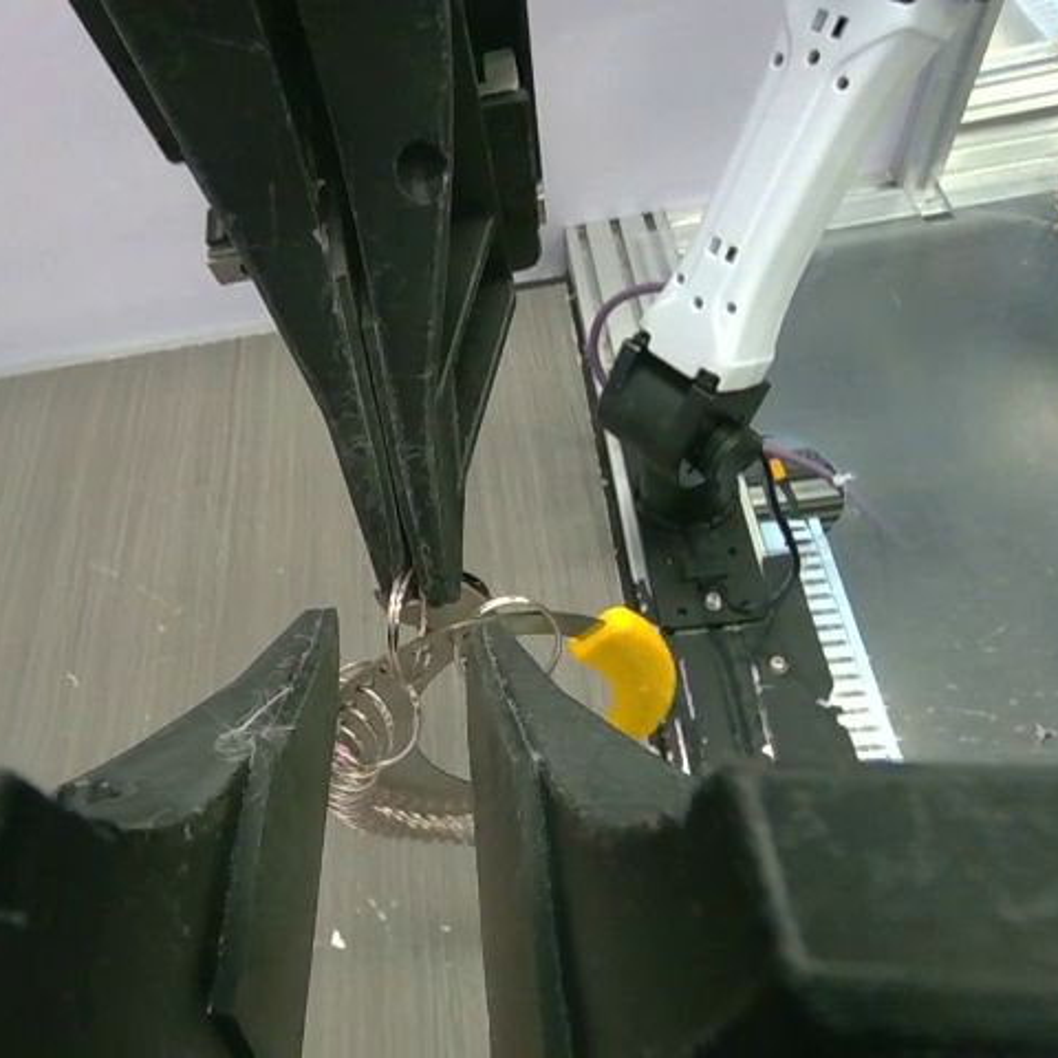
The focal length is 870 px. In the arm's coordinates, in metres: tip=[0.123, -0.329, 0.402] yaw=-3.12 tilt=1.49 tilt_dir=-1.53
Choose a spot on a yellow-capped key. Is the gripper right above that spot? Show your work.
Yellow-capped key: at (638, 638)
Spot straight below the gripper: (561, 963)
Gap right in the picture ≈ 0.044 m
Gap up in the picture ≈ 0.022 m
Picture right, in the arm's axes = (cos(yaw), sin(yaw)) = (cos(-3.12), sin(-3.12)) = (-1.000, -0.022)
Picture up, in the arm's axes = (-sin(yaw), cos(yaw)) = (0.022, -1.000)
Move = gap right * picture right + gap up * picture up = 0.044 * (-1.000, -0.022) + 0.022 * (0.022, -1.000) = (-0.044, -0.023) m
New position = tip + move = (0.123, -0.329) + (-0.044, -0.023) = (0.079, -0.352) m
Length of the move = sqrt((-0.044)^2 + (-0.023)^2) = 0.050 m
Lined up (within 0.02 m)? 0.050 >= 0.02, so no
